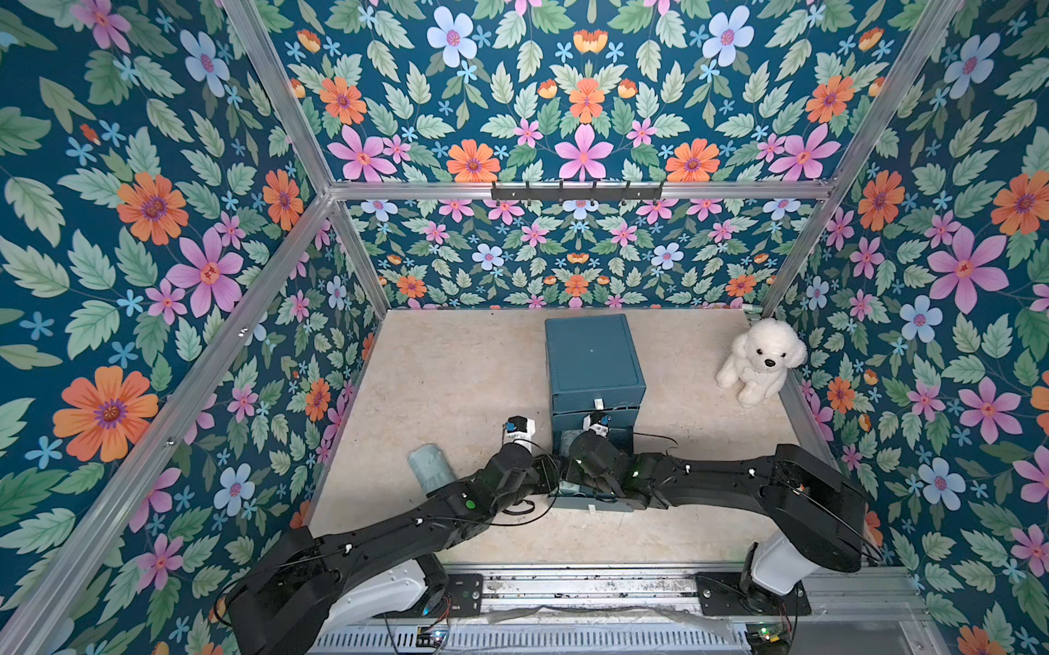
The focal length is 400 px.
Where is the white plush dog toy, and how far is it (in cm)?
(762, 357), 90.7 cm
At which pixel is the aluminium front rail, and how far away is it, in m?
(671, 610), 0.738 m
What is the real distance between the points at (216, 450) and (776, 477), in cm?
86.3
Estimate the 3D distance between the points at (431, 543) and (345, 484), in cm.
46.3
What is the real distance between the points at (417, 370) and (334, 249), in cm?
37.0
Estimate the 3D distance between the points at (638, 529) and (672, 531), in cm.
7.1
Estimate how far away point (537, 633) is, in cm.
71.9
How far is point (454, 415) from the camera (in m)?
1.003
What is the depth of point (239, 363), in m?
0.722
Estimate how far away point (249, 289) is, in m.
0.725
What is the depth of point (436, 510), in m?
0.577
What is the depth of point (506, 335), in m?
1.162
